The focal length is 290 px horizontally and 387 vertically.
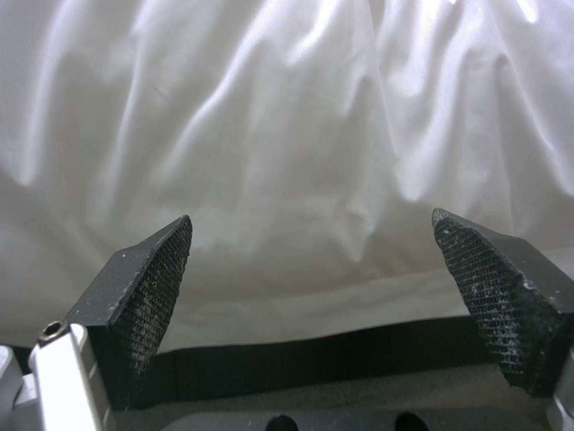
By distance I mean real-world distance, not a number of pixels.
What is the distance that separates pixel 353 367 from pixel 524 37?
11.39 inches

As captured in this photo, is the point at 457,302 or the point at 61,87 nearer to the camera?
the point at 61,87

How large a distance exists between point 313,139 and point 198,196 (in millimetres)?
81

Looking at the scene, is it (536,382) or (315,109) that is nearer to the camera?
(536,382)

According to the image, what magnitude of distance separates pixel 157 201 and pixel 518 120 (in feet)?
0.872

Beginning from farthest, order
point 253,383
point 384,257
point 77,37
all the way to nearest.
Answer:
point 253,383
point 384,257
point 77,37

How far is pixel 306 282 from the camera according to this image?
23.3cm

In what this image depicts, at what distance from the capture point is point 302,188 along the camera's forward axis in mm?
200

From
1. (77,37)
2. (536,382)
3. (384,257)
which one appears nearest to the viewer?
(536,382)

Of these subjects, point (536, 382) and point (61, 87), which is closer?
point (536, 382)

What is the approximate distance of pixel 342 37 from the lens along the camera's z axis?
18.8 cm

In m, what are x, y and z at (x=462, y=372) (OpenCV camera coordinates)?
(0.237, 0.161, 0.386)

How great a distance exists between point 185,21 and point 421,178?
176 millimetres

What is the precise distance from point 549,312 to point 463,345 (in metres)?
0.355

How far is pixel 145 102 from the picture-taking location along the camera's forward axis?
6.79 inches

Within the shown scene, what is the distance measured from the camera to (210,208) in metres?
0.195

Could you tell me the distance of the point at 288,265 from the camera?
0.220 metres

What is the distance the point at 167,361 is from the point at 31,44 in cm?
22.4

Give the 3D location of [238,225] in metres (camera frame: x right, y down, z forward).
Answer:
(-0.034, 0.006, 0.202)

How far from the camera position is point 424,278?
24.9cm

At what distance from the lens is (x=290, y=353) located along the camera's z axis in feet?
1.037

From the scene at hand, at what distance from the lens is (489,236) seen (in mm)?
96

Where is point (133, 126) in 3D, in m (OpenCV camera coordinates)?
(-0.093, -0.040, 0.173)
